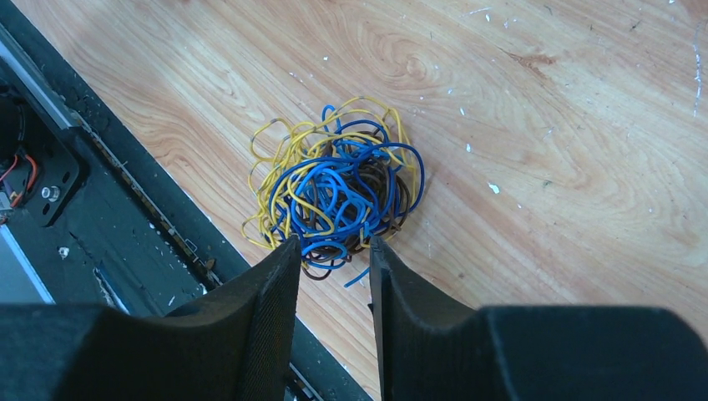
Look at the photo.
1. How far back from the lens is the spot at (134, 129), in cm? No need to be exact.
29 centimeters
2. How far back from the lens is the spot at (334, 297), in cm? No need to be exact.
22 centimeters
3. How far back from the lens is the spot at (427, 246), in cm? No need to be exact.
20 centimeters
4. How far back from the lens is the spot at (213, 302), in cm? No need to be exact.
8 centimeters
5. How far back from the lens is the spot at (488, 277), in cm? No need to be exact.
19 centimeters
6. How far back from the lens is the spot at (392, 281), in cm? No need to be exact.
9 centimeters
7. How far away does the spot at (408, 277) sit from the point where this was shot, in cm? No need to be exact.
10 centimeters
